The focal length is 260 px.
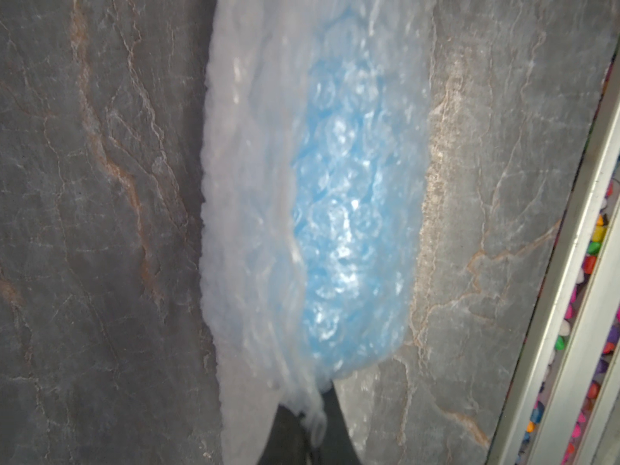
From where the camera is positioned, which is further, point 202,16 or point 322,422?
point 202,16

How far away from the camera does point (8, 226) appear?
0.164 m

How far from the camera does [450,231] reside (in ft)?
0.521

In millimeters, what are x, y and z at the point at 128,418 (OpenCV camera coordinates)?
(-131, 126, 185)

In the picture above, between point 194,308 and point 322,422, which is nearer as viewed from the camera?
point 322,422

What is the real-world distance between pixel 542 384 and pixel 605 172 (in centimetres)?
13.1

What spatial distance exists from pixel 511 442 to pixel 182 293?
0.795ft

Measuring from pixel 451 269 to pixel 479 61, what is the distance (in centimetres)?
11.0

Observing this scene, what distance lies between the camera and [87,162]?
0.156 metres

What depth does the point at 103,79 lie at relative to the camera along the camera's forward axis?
14.8 centimetres

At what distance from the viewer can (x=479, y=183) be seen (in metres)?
0.154

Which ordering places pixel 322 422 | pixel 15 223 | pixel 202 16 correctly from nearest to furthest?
pixel 322 422, pixel 202 16, pixel 15 223

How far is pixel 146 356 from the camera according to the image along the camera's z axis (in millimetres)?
177

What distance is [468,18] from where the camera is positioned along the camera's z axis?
0.140 metres

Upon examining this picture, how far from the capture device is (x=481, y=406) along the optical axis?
17.8 cm

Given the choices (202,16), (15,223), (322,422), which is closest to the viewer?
(322,422)

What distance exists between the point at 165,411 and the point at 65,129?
186mm

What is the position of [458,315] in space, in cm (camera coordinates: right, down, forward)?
(9.3, 4.9, 16.8)

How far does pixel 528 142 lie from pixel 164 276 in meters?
0.231

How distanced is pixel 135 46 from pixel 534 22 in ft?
0.718

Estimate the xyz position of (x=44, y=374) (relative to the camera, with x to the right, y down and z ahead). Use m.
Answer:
(-0.189, 0.095, 0.181)

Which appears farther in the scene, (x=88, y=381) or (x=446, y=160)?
(x=88, y=381)

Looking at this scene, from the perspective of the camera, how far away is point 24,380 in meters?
0.182
